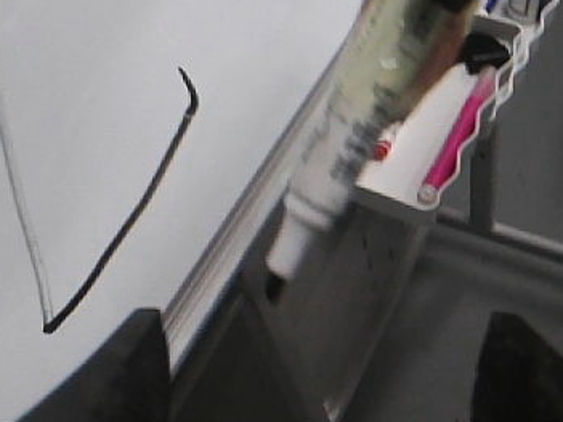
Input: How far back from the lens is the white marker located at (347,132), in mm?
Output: 182
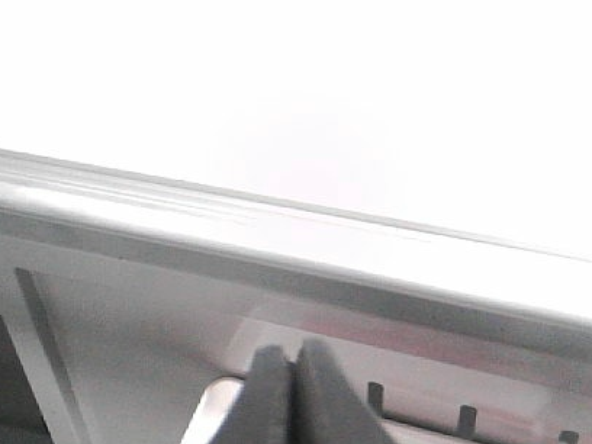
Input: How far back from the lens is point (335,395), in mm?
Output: 94
